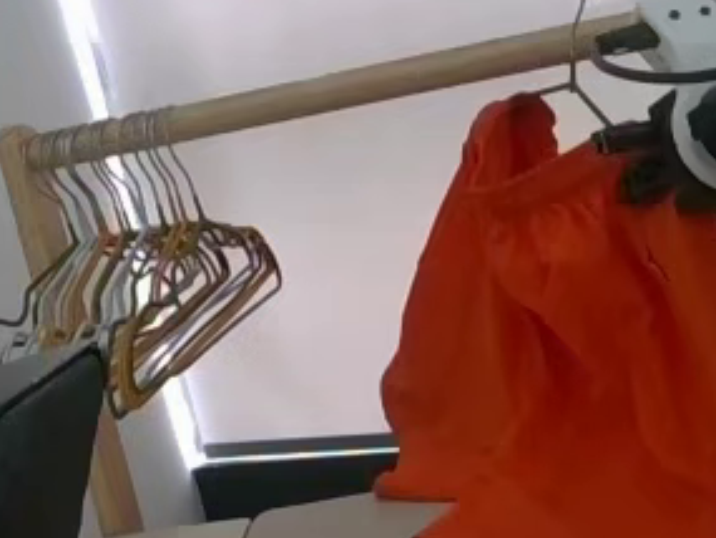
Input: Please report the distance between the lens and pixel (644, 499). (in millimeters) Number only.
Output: 598
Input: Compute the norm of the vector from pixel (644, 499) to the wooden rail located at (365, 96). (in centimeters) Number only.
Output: 35.5
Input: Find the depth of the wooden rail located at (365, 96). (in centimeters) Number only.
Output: 75.4
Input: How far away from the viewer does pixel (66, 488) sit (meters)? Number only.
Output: 0.090
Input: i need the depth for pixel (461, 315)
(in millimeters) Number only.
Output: 712
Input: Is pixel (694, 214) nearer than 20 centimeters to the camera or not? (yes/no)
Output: No.
